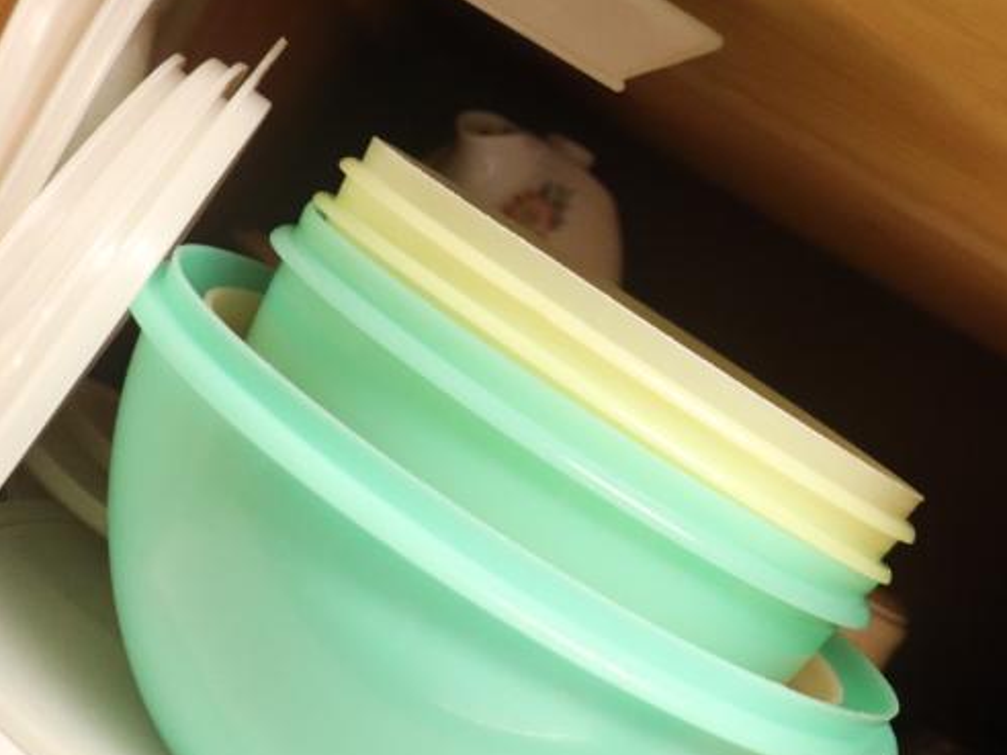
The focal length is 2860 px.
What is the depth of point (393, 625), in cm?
86.9
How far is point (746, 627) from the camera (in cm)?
91.7
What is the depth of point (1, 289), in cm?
91.8
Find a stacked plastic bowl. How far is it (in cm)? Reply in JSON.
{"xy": [482, 571], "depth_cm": 85.2}
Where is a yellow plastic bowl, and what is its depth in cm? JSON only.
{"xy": [619, 361], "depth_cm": 89.5}
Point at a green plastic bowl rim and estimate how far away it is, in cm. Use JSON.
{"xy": [496, 555], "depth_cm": 85.9}
